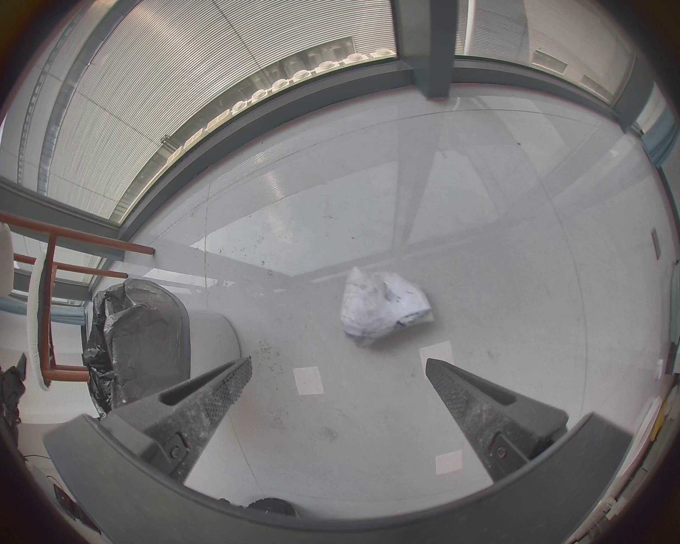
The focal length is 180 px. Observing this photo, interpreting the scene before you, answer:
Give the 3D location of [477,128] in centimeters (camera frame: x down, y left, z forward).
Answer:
(-30.8, -29.6, 26.6)

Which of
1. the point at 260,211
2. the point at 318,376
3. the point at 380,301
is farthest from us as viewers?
the point at 260,211

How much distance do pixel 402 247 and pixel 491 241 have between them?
0.150m

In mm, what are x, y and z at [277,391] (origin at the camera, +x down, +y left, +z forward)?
(217, 113, 293)

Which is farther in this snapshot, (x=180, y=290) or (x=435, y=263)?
(x=180, y=290)

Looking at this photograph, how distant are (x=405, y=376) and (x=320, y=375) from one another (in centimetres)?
13.6

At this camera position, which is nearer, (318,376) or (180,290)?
(318,376)

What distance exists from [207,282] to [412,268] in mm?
428

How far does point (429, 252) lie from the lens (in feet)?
0.867

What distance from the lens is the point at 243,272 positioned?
0.346 metres

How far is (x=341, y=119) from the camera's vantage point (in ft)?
1.134

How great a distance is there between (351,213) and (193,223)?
0.440 m

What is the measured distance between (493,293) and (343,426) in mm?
325

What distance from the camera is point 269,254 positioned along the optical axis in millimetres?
335

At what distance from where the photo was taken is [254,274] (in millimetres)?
338

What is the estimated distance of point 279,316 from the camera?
1.023ft

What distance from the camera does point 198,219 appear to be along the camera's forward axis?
1.364ft

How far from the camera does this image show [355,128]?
1.092 feet

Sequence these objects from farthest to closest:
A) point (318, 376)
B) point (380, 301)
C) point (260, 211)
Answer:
point (260, 211), point (318, 376), point (380, 301)

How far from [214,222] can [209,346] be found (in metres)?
0.296

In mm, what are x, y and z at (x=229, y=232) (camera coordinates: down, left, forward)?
(-92, 246, 373)

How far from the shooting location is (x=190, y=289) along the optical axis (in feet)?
1.267

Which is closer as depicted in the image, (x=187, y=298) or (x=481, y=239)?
(x=481, y=239)
